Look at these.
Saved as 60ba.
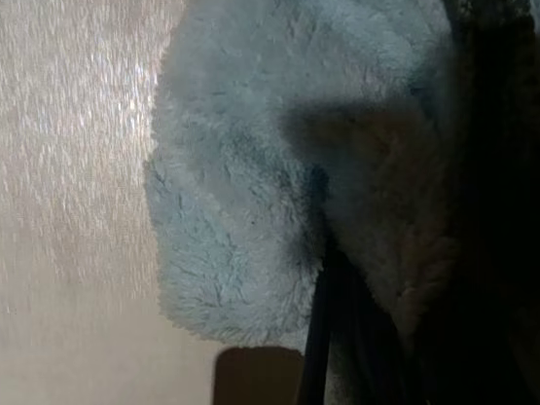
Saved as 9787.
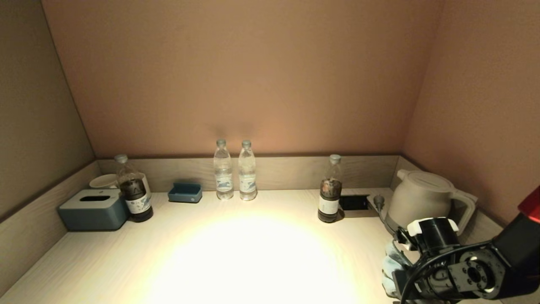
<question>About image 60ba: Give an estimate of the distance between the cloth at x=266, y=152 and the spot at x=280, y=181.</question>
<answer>0.007 metres</answer>
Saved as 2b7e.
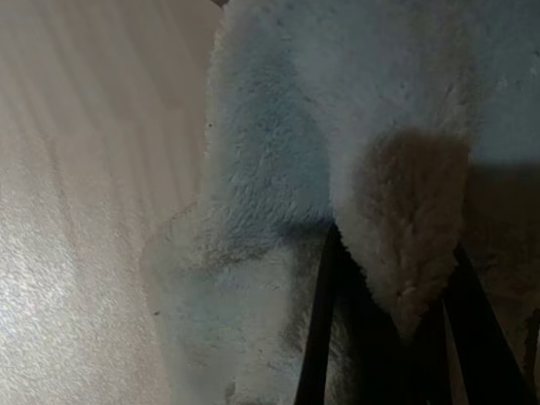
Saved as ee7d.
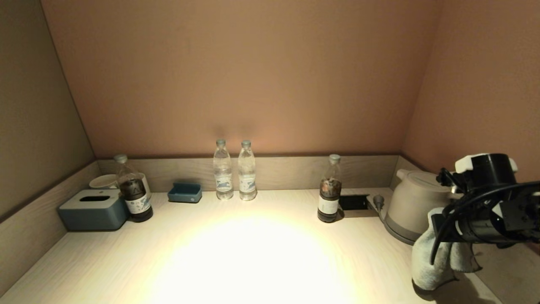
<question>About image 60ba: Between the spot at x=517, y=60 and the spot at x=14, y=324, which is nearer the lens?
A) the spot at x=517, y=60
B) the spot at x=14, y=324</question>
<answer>A</answer>
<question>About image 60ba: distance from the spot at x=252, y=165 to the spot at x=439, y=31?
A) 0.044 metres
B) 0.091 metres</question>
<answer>A</answer>
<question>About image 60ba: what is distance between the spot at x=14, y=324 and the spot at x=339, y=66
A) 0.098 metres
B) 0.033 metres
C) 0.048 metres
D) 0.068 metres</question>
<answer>A</answer>
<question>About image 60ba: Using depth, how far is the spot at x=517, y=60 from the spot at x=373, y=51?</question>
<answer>0.029 metres</answer>
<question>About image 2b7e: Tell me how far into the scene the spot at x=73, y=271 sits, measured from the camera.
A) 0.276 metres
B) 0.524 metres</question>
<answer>A</answer>
